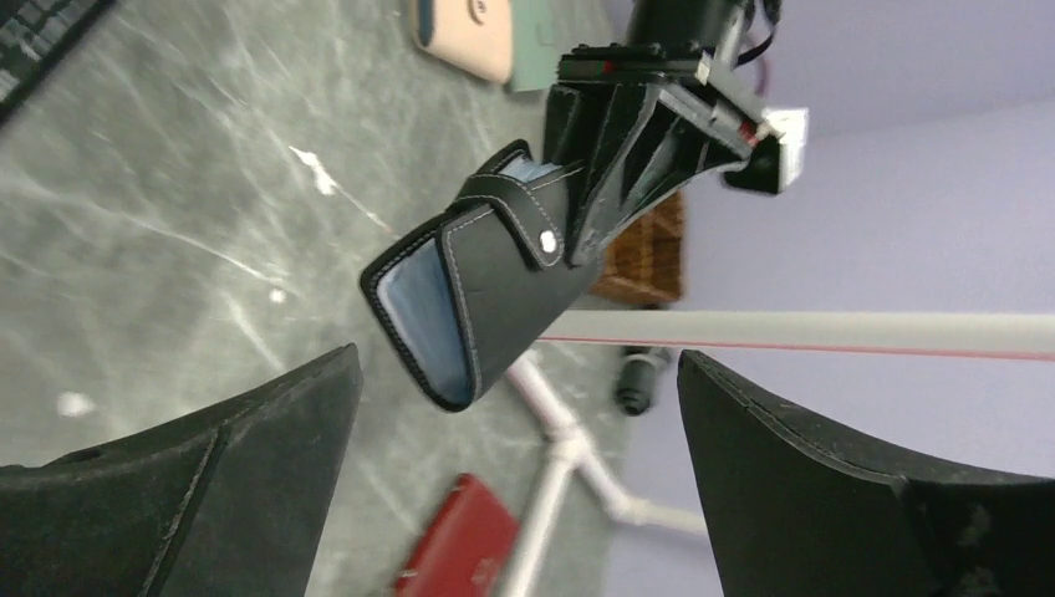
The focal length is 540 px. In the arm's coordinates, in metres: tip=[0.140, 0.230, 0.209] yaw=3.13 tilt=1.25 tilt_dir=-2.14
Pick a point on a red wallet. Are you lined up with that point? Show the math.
Red wallet: pixel (459, 556)
Where the gripper would land if lowered vertically: (164, 350)
Gap right in the picture ≈ 0.199 m
Gap up in the picture ≈ -0.161 m
Picture right, in the arm's axes = (cos(yaw), sin(yaw)) = (cos(3.13), sin(3.13)) = (-1.000, 0.012)
Picture up, in the arm's axes = (-sin(yaw), cos(yaw)) = (-0.012, -1.000)
Move = gap right * picture right + gap up * picture up = 0.199 * (-1.000, 0.012) + (-0.161) * (-0.012, -1.000) = (-0.197, 0.163) m
New position = tip + move = (0.140, 0.230) + (-0.197, 0.163) = (-0.057, 0.393) m
Length of the move = sqrt((-0.197)^2 + 0.163^2) = 0.256 m
Lined up (within 0.02 m)? 0.256 >= 0.02, so no
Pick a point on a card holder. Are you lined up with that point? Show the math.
Card holder: pixel (474, 282)
Where the gripper would land if lowered vertically: (164, 350)
Gap right in the picture ≈ 0.027 m
Gap up in the picture ≈ 0.025 m
Picture right, in the arm's axes = (cos(yaw), sin(yaw)) = (cos(3.13), sin(3.13)) = (-1.000, 0.012)
Picture up, in the arm's axes = (-sin(yaw), cos(yaw)) = (-0.012, -1.000)
Move = gap right * picture right + gap up * picture up = 0.027 * (-1.000, 0.012) + 0.025 * (-0.012, -1.000) = (-0.027, -0.025) m
New position = tip + move = (0.140, 0.230) + (-0.027, -0.025) = (0.113, 0.205) m
Length of the move = sqrt((-0.027)^2 + (-0.025)^2) = 0.037 m
Lined up (within 0.02 m)? 0.037 >= 0.02, so no
